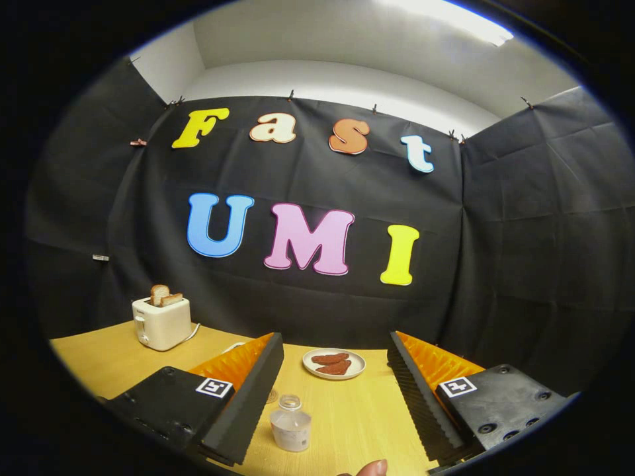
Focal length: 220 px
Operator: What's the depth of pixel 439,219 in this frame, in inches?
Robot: 36.0 inches
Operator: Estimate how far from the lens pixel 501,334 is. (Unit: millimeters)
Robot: 523 millimeters
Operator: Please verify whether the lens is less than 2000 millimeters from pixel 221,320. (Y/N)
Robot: Y
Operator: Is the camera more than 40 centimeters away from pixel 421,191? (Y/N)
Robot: Y
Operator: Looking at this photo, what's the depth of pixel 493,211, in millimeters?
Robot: 738 millimeters
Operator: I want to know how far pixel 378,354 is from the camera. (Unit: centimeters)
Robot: 65.4 centimeters
